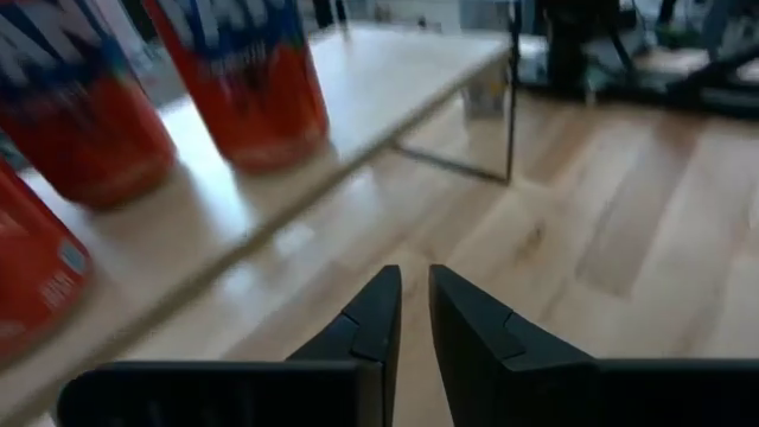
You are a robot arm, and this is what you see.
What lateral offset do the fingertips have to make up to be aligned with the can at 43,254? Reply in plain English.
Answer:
The lateral move that lines the hand up with the can at 43,254 is 133 mm to the left.
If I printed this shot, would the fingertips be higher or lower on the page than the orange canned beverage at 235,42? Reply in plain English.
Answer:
The fingertips are lower in the shot.
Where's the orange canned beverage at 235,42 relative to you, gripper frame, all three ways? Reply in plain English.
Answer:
From the current fingertip position, the orange canned beverage at 235,42 is reached by moving 75 mm to the left, 70 mm up and 88 mm forward.
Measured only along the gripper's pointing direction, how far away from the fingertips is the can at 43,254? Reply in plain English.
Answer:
Looking down the gripper's axis, the fingertips are behind the can at 43,254 by 27 mm.
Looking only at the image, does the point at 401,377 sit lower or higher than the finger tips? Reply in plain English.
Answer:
In the image, the point at 401,377 appears lower than the finger tips.
